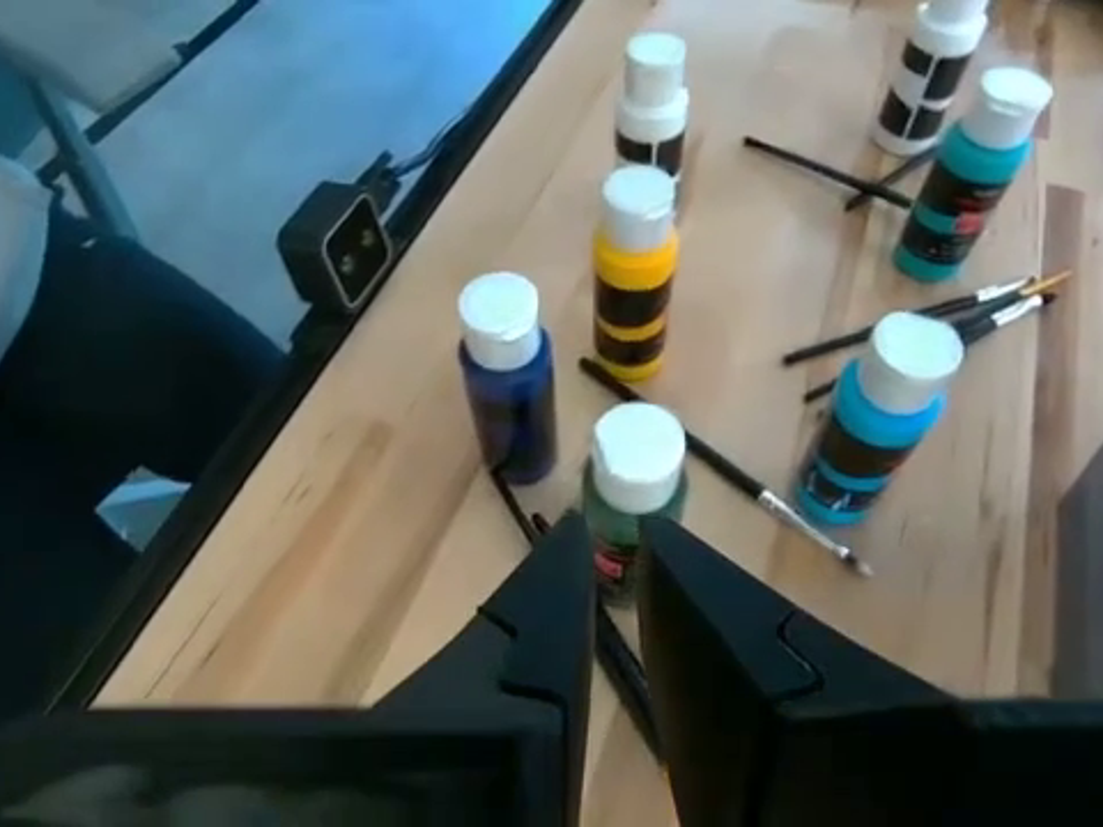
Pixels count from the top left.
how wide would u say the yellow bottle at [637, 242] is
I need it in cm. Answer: It measures about 3.1 centimeters.
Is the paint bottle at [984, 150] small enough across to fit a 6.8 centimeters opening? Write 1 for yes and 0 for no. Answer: 1
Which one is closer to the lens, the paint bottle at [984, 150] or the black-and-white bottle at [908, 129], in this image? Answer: Closer: the paint bottle
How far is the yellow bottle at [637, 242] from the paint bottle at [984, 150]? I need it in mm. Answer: 163 millimeters or so.
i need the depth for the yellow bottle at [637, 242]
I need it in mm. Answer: That's 284 millimeters.
